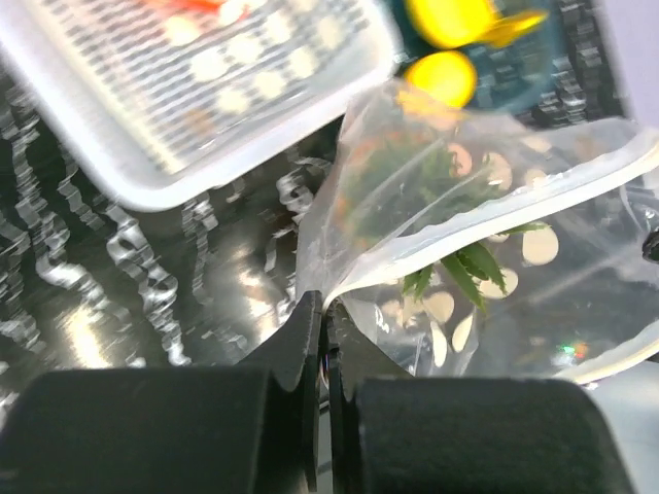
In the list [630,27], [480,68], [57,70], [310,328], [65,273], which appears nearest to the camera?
[310,328]

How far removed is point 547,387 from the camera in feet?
0.116

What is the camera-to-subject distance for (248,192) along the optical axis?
1.310ft

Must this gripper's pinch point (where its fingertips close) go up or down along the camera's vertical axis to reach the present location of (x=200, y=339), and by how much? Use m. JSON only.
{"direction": "down", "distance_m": 0.064}

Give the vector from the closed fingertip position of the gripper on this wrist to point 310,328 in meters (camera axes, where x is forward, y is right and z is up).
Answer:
(-0.042, -0.004, -0.001)

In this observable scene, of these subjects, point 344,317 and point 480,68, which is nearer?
point 344,317

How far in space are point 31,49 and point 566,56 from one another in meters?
0.645

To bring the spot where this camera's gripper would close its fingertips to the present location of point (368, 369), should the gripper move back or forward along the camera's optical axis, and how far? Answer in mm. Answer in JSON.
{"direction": "back", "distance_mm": 67}

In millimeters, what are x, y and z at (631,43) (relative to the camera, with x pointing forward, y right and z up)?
(627, 474, 326)

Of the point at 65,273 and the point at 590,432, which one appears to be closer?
the point at 590,432

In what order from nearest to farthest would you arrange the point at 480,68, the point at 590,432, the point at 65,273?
1. the point at 590,432
2. the point at 65,273
3. the point at 480,68

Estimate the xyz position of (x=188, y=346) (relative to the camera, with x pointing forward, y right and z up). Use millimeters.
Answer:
(371, -132, -89)

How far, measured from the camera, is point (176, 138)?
0.370 meters

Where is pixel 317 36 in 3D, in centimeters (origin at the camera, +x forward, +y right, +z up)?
(38.6, -1.3, 20.8)

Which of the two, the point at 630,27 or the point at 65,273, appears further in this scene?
the point at 630,27

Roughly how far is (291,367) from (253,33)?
407 mm

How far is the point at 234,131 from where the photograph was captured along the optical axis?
0.381 meters

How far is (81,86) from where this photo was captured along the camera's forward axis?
326 millimetres

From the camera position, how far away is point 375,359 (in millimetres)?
88

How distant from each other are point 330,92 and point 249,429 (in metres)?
0.340

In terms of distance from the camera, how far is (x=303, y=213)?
42.0 cm

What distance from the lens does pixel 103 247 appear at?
350mm

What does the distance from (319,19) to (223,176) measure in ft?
0.642

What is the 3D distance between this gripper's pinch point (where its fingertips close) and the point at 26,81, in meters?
0.245

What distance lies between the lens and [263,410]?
0.115 ft

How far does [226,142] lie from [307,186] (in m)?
0.100

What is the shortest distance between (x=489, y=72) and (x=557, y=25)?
17.9 centimetres
